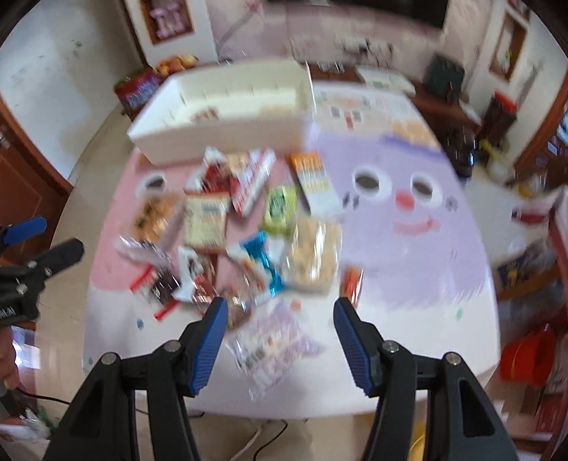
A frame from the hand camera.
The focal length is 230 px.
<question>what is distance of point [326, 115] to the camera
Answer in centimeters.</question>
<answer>roughly 41.3 centimeters</answer>
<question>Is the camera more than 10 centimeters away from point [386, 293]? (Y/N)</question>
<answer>Y</answer>
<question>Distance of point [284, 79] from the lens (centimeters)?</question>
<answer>roughly 43.6 centimeters</answer>
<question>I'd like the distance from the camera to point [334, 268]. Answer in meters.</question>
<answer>roughly 0.244 meters</answer>
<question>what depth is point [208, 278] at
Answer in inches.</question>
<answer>roughly 9.6 inches</answer>
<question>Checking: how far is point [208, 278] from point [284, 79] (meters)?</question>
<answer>roughly 0.450 meters</answer>
